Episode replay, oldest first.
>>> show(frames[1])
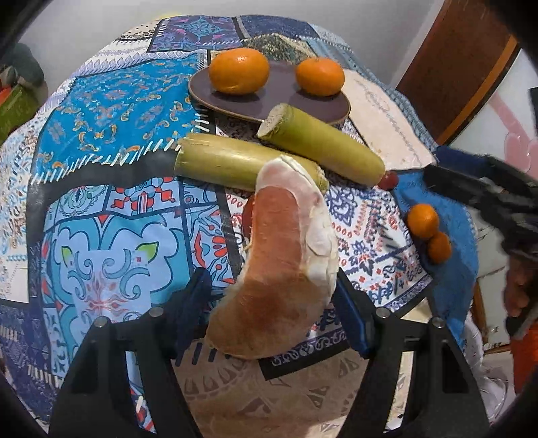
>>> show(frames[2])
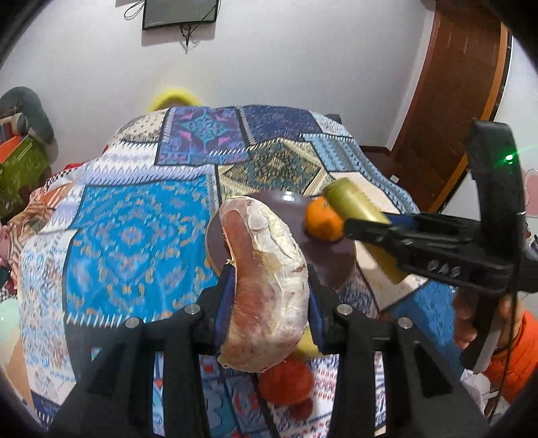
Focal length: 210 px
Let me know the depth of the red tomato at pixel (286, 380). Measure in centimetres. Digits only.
13.2
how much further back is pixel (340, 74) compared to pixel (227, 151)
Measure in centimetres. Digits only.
77.0
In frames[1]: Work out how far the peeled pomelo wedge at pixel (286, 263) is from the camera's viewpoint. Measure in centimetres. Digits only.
9.0
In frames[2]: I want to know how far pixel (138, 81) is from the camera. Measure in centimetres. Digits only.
80.5
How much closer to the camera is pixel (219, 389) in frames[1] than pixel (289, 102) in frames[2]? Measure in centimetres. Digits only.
119.9
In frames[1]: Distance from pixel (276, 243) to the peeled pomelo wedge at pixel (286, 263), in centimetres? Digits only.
1.0
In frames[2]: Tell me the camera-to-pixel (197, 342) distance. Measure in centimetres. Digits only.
6.2
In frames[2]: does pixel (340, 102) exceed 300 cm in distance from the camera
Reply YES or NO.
NO
